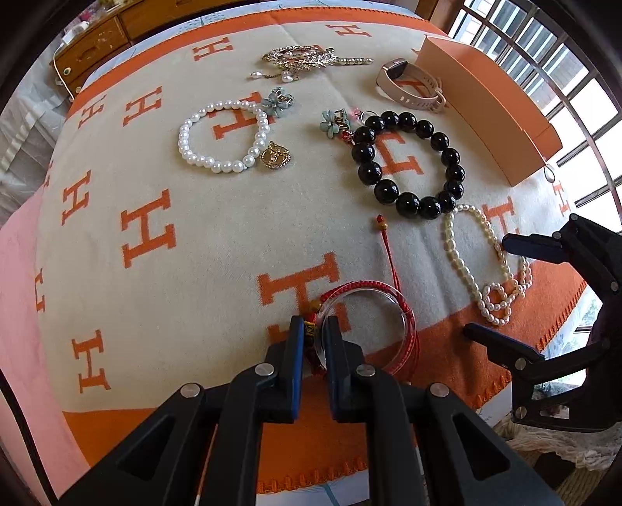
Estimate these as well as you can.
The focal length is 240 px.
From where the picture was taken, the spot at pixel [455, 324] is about 13 cm away.
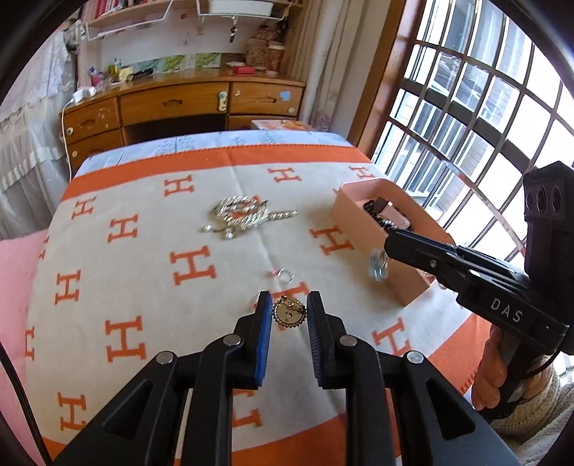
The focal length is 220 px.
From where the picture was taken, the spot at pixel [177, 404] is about 5 cm away.
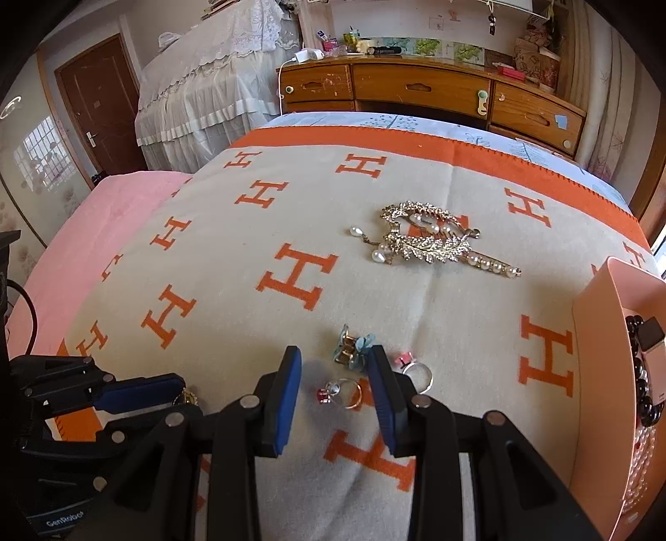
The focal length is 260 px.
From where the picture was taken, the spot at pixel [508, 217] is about 18 cm away.
